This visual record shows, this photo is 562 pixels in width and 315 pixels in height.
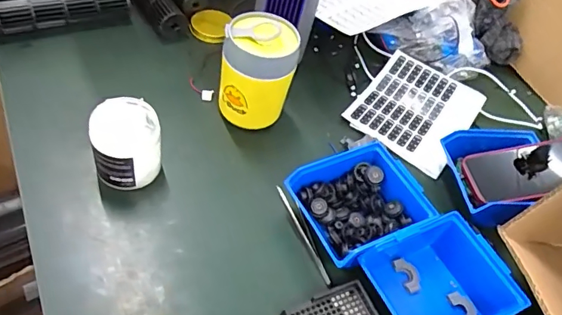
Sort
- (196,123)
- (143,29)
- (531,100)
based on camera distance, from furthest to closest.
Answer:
1. (531,100)
2. (143,29)
3. (196,123)

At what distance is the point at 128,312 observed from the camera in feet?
1.454

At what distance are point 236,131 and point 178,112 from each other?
0.301 ft

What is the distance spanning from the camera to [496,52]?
80.4 centimetres

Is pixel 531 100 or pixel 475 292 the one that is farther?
pixel 531 100

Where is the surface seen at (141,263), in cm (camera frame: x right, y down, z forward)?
(-14.7, 11.1, 47.6)

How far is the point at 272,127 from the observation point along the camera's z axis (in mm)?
639

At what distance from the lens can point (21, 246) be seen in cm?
114.7

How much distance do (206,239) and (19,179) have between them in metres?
0.230

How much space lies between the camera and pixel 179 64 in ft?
2.310

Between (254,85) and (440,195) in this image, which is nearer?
(254,85)

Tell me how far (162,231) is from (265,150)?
7.45 inches

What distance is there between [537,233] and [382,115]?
0.882ft

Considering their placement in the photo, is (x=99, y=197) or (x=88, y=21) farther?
(x=88, y=21)

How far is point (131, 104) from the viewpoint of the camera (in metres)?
0.514

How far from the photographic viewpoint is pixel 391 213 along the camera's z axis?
53.6cm

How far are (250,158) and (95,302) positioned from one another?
0.858 feet

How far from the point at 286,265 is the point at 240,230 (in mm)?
67

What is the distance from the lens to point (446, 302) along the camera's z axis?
513 mm

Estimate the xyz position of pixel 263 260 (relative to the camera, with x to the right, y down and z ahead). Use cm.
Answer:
(-1.9, 11.3, 50.1)

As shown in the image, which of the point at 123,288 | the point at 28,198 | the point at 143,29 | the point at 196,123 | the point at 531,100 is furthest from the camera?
the point at 531,100

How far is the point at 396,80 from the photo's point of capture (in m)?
0.742

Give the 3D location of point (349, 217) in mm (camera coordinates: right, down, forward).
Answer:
(81, 71, 546)
